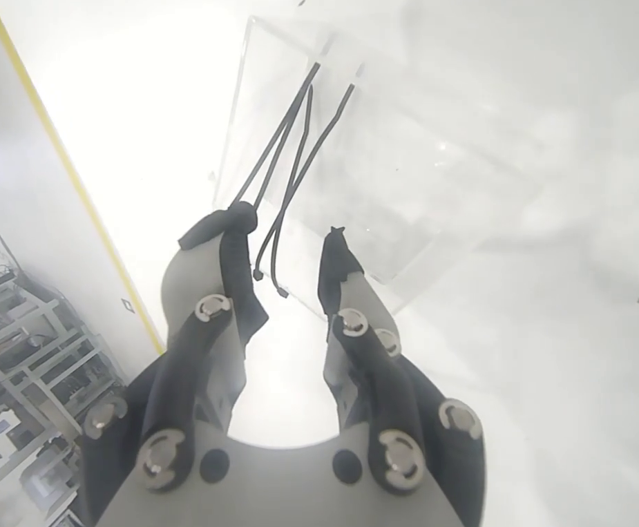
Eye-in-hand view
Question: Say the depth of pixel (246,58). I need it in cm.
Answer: roughly 13.9 cm

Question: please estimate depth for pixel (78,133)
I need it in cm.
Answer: roughly 23.5 cm

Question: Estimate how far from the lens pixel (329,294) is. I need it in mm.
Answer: roughly 115 mm

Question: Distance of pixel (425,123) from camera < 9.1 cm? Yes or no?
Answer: no

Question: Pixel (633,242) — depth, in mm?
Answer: roughly 116 mm

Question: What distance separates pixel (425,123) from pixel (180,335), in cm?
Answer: roughly 11.6 cm

